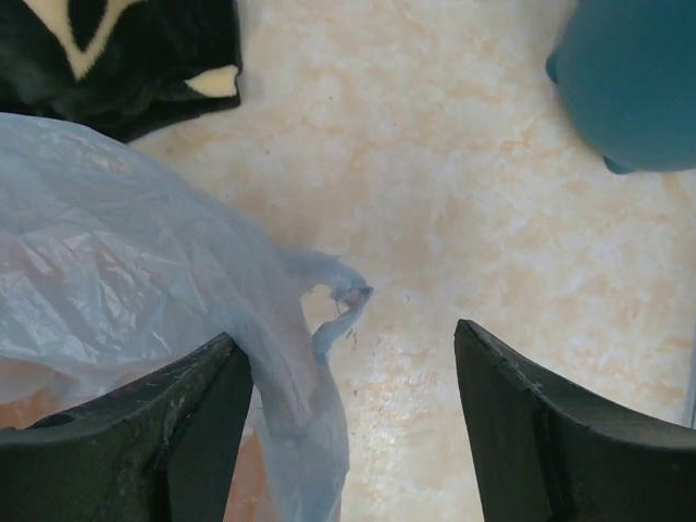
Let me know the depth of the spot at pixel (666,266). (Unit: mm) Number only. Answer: 476
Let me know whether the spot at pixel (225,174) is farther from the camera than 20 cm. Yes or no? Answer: Yes.
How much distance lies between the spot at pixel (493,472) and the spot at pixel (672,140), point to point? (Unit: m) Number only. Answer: 0.392
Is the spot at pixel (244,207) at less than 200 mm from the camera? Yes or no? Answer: No.
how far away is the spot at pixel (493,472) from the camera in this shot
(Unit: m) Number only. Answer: 0.106
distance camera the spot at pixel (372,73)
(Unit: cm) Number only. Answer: 45.7
